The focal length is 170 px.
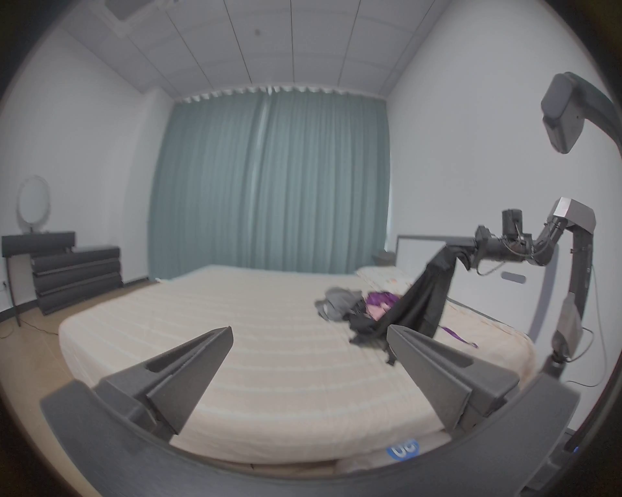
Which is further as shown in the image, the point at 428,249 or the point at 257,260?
the point at 257,260

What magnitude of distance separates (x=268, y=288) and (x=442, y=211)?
1.421m

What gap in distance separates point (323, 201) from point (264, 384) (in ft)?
6.055

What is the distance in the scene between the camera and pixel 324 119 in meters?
1.853

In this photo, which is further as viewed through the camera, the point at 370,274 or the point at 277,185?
the point at 277,185

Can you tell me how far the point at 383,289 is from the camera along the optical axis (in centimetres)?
110.2

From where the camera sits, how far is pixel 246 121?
1802 millimetres

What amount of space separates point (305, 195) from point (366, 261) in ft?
3.600

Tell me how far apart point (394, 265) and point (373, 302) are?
1.098 meters

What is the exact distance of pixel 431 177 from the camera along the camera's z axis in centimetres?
118.3

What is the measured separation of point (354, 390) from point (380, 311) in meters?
0.475

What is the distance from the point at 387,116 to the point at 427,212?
5.533 feet

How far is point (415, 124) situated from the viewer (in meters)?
1.297

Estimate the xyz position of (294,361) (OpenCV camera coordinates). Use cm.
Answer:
(-4.7, 34.5, 45.1)

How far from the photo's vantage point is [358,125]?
187.3 centimetres

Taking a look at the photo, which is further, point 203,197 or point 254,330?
point 203,197

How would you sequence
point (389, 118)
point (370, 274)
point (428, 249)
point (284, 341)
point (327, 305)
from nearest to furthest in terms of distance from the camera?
point (284, 341)
point (327, 305)
point (428, 249)
point (370, 274)
point (389, 118)

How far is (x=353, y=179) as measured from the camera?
1.932 metres

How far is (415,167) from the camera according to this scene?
4.595 ft

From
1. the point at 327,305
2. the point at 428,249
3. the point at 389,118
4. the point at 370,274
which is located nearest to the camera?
the point at 327,305

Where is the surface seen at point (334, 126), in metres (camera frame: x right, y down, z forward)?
(0.314, -1.575, 1.866)

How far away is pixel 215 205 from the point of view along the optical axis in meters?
1.867

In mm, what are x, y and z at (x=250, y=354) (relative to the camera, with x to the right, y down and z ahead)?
(-190, 333, 459)
